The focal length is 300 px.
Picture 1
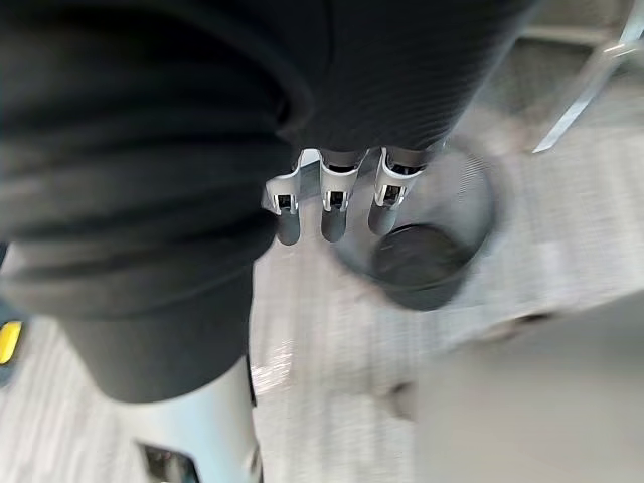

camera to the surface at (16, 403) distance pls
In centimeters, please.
96.0

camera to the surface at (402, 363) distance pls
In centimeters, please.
53.8

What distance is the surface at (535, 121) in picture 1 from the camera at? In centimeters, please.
56.7

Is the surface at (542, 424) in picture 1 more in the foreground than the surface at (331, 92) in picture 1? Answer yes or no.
No

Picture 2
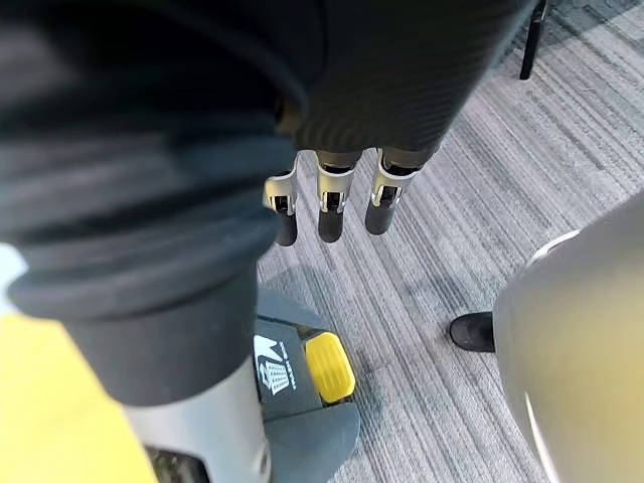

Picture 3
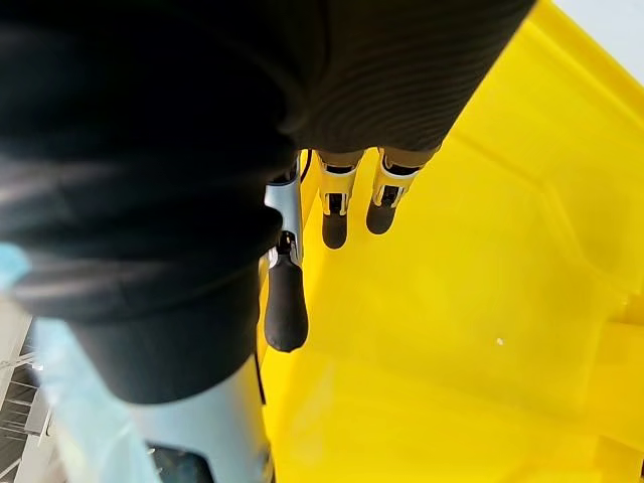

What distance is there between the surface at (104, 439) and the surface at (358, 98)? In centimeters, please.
9.5

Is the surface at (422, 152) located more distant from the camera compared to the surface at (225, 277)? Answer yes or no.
Yes

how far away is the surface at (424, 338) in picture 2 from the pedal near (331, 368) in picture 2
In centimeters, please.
17.7

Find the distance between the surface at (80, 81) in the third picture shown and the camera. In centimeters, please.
3.6

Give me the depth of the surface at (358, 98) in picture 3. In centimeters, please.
6.3

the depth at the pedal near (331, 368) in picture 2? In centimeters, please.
55.8

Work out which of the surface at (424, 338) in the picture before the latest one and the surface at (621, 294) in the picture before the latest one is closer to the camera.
surface at (621, 294) in the picture before the latest one

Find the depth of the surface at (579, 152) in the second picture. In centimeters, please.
55.1

